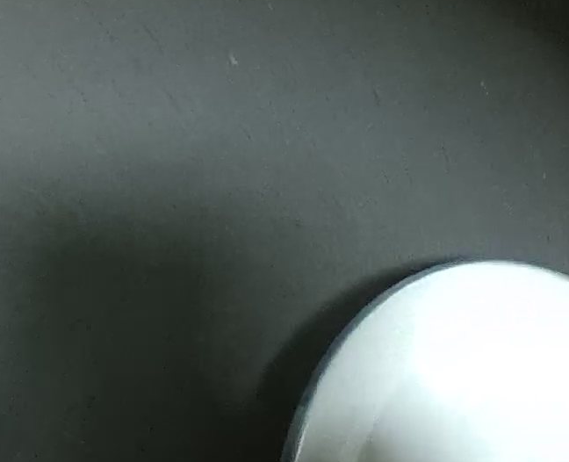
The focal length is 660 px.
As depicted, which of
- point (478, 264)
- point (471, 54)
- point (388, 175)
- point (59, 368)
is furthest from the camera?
point (471, 54)

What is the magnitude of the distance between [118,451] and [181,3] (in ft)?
0.451

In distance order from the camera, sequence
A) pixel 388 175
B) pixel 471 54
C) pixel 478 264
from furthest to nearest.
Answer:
pixel 471 54 → pixel 388 175 → pixel 478 264

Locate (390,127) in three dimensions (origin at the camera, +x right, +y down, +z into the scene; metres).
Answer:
(0.036, -0.036, 0.220)

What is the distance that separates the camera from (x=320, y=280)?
0.629ft

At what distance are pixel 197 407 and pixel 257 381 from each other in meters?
0.019

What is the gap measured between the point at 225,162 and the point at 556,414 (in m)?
0.130

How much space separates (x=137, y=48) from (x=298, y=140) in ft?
0.188

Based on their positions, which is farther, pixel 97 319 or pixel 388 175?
pixel 388 175

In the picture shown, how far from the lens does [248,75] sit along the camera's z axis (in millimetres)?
203

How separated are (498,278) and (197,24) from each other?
0.403ft

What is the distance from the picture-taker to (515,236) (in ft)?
0.754

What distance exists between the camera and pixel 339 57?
220 millimetres

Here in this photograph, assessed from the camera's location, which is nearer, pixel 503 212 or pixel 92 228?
pixel 92 228

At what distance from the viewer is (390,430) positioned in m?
0.169

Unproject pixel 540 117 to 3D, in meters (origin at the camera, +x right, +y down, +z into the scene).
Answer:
(0.105, -0.050, 0.256)

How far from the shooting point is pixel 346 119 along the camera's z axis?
0.213 m

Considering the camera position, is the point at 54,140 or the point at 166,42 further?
the point at 166,42

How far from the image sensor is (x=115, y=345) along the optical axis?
0.162 meters

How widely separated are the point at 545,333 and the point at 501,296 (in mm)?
21

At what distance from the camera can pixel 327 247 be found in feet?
0.644

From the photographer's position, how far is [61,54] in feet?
0.592

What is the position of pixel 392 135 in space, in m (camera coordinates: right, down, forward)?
(0.036, -0.033, 0.219)
